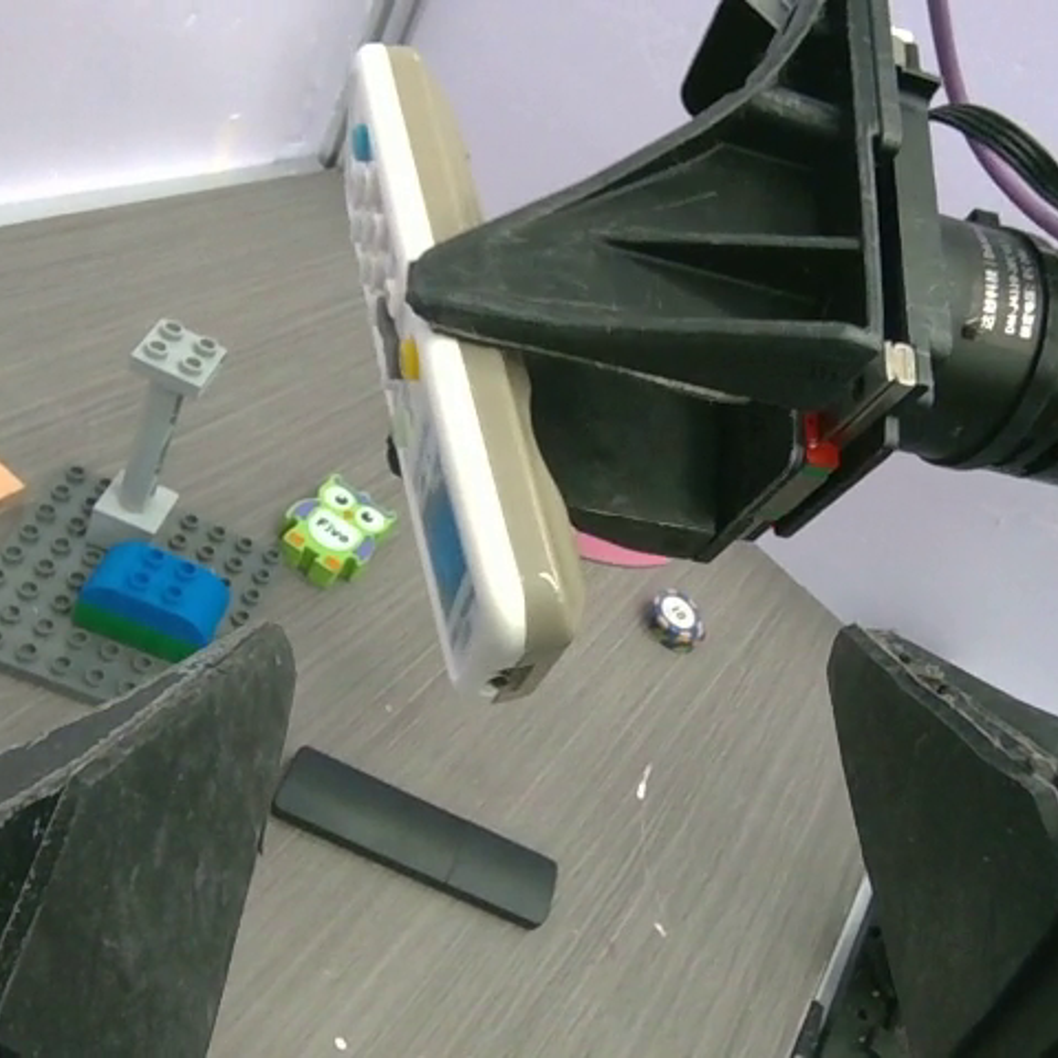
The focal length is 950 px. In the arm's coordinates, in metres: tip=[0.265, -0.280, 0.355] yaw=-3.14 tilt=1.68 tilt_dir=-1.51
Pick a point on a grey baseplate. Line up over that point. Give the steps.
Grey baseplate: at (7, 629)
Going straight down, the gripper lands at: (568, 657)
Gap right in the picture ~ -0.143 m
Gap up in the picture ~ 0.200 m
Picture right, in the arm's axes = (cos(yaw), sin(yaw)) = (cos(-3.14), sin(-3.14)) = (-1.000, -0.002)
Picture up, in the arm's axes = (-sin(yaw), cos(yaw)) = (0.002, -1.000)
Move = gap right * picture right + gap up * picture up = -0.143 * (-1.000, -0.002) + 0.200 * (0.002, -1.000) = (0.143, -0.200) m
Target = tip + move = (0.265, -0.280) + (0.143, -0.200) = (0.408, -0.480) m
Distance to move = sqrt(0.143**2 + (-0.200)**2) = 0.246 m
Lined up before the move (within 0.02 m)? 0.246 >= 0.02, so no
